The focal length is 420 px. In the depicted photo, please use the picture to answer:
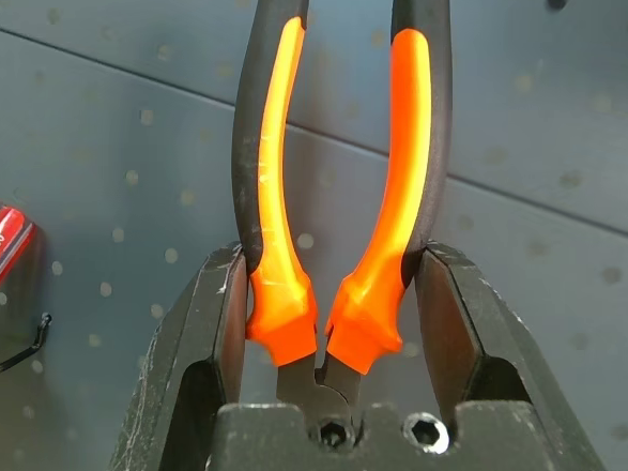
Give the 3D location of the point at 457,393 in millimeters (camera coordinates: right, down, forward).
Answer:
(33, 36, 98)

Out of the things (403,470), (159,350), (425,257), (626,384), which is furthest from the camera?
(626,384)

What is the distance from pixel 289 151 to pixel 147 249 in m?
0.074

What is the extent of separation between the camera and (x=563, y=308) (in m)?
0.148

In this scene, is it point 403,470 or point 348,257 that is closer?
point 403,470

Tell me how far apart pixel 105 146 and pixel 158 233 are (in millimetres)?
43

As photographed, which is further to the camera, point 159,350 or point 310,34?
point 310,34

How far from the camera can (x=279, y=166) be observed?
0.397 ft

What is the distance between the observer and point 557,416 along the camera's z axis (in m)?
0.076

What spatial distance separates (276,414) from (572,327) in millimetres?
126

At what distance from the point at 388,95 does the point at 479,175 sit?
42 millimetres

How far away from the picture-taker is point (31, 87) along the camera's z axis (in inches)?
6.88

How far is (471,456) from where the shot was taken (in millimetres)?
64

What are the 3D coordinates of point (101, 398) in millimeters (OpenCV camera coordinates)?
(-98, 75, 191)

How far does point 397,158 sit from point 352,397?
7.1 cm

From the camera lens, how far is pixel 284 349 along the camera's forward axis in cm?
12.3

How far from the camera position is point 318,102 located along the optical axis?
0.154 m

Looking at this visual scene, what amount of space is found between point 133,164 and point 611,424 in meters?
0.202

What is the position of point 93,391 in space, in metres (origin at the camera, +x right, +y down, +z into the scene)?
(-0.101, 0.072, 0.191)

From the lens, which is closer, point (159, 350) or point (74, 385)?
point (159, 350)

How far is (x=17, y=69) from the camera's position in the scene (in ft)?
0.574

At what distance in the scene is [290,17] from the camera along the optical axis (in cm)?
11.2

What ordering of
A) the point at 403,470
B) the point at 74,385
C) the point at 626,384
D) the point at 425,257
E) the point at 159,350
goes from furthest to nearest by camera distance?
the point at 74,385
the point at 626,384
the point at 425,257
the point at 159,350
the point at 403,470
